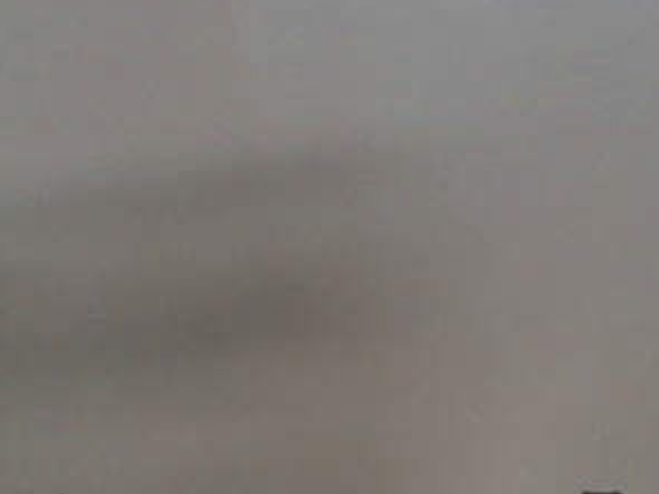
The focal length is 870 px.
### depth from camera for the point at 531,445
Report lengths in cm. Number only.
66.9

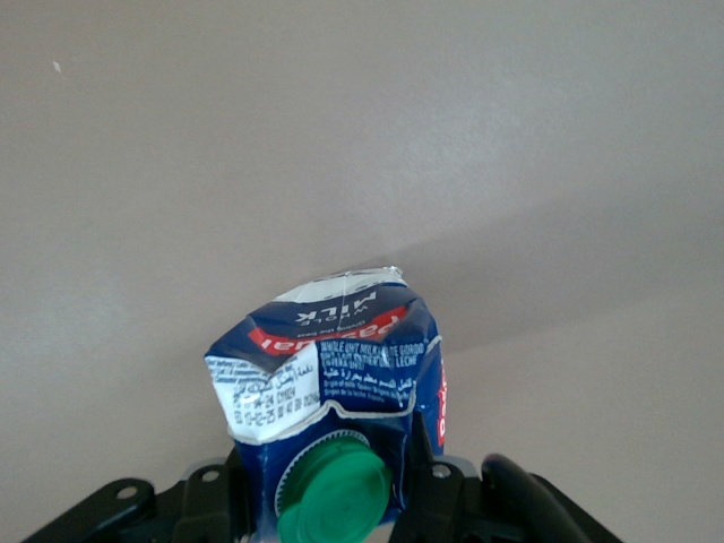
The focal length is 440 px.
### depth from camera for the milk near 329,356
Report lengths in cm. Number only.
12.6

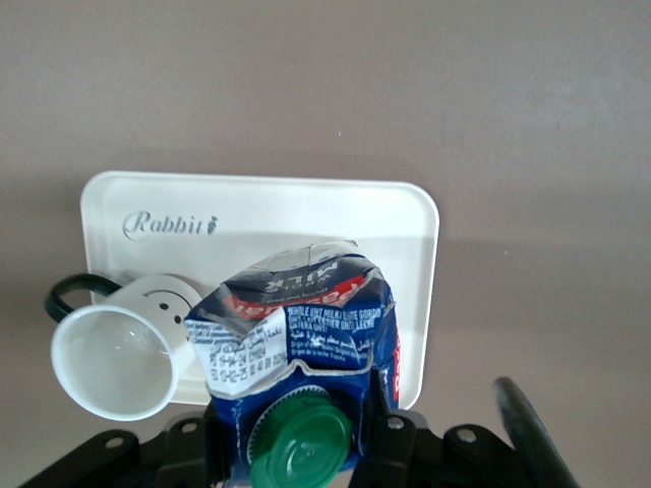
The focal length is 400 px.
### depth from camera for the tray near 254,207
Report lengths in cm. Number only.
33.7

